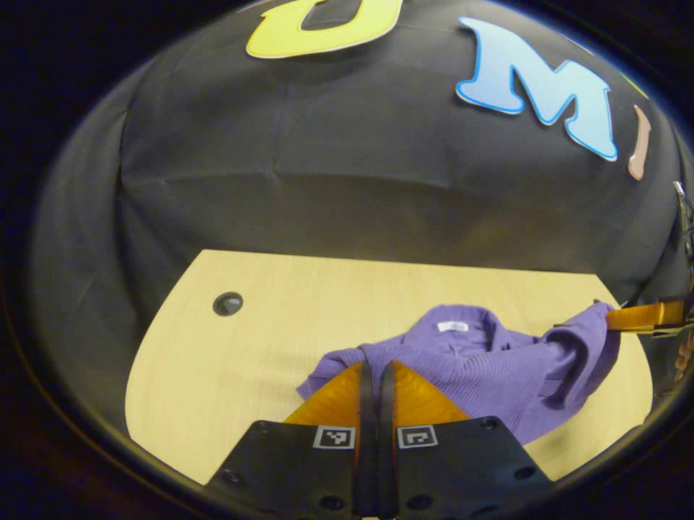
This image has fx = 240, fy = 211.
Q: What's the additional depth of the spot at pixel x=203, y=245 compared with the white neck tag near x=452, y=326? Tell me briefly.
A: by 19.4 centimeters
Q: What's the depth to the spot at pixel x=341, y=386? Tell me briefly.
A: It's 11.1 centimeters away.
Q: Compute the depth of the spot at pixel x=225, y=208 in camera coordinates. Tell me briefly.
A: Maybe 44.2 centimeters.
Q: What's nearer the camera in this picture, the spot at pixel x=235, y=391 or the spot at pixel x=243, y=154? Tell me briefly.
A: I'd say the spot at pixel x=235, y=391.
